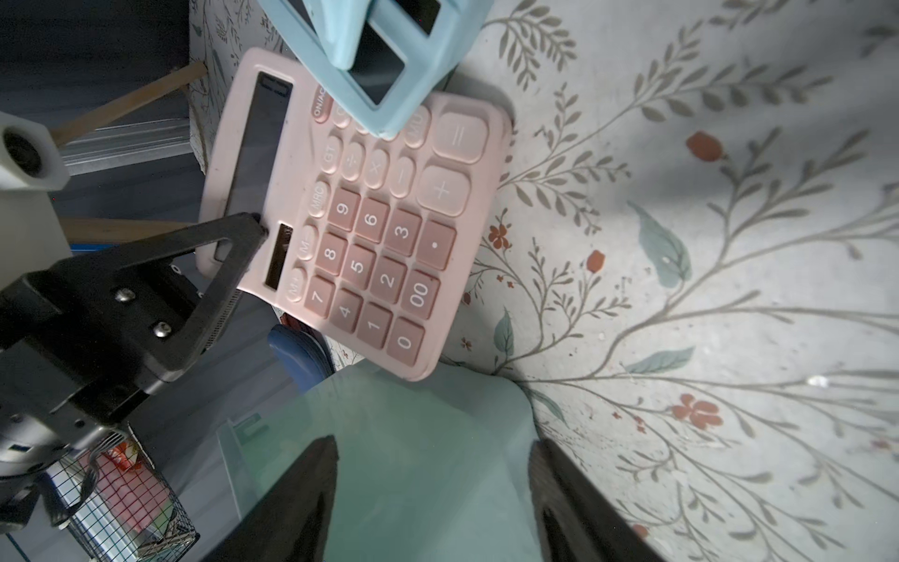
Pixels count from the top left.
Calculate the gripper-frame translation, excluding approach, that aligns the gripper with the calculator located at column 372, row 207. Use centimeters.

It needs 3.2 centimetres to the left and 4.7 centimetres up.

How far away does the calculator located at column 372, row 207 sit from the point where this was shot (centimeters)?

The camera is 15.2 centimetres from the calculator located at column 372, row 207.

